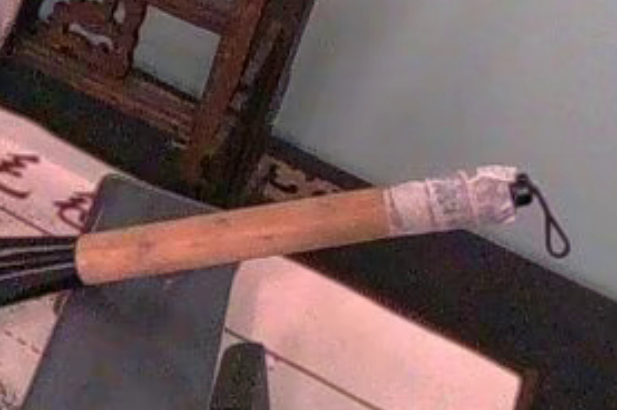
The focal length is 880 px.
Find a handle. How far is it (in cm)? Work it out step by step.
Pixel: (475, 197)
Edge pixels: (77, 258), (522, 190)
Apparent size = sqrt((522 - 77)^2 + (258 - 190)^2) = 450 px
Actual size: about 11.3 cm
Depth = focal length * actual size / apparent size = 880 * 11.3 / 450 = 22.1 cm
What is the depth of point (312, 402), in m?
0.310
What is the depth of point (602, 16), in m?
0.398
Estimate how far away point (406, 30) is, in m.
0.428
